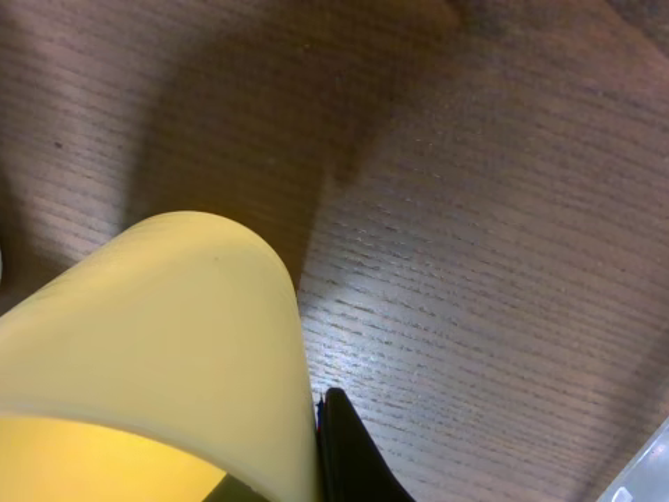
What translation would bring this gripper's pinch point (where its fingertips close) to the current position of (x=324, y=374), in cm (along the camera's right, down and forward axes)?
(0.4, 0.7, 5.5)

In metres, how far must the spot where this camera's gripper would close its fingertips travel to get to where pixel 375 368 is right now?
0.057

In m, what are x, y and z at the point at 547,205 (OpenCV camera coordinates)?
(0.056, -0.012, 0.124)

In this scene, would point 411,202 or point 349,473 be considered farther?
point 411,202

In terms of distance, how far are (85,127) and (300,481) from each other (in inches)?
4.15

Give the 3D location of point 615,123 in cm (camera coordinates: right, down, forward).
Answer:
(6.8, -3.1, 11.4)

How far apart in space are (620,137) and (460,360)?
76mm

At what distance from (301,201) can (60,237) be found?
74 millimetres

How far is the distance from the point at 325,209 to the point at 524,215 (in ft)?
0.176

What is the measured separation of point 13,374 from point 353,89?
0.092 m

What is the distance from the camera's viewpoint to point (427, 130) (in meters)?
0.116

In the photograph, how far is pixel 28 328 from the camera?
65mm

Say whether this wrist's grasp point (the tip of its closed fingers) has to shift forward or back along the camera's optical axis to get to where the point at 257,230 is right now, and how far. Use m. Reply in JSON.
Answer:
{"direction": "forward", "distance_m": 0.033}

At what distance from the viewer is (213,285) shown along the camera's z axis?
0.293 feet

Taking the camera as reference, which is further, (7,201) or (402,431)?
(402,431)

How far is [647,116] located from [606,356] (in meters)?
0.072

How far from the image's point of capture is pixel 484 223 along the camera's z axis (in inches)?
4.97

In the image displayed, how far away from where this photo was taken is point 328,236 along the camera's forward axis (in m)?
0.129

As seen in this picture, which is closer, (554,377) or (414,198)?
(414,198)

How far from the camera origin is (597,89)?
4.37 inches

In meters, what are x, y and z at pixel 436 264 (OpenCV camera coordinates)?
(0.029, 0.004, 0.132)

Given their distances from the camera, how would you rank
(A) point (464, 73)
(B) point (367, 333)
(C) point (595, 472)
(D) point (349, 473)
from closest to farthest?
(D) point (349, 473)
(A) point (464, 73)
(B) point (367, 333)
(C) point (595, 472)

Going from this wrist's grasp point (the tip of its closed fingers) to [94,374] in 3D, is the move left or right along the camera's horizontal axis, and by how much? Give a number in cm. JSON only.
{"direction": "left", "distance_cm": 2.5}

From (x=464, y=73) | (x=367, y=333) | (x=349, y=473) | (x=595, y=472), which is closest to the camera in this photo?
(x=349, y=473)

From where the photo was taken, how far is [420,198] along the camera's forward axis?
0.124 meters

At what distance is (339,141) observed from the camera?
4.62 inches

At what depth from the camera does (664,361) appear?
14.4cm
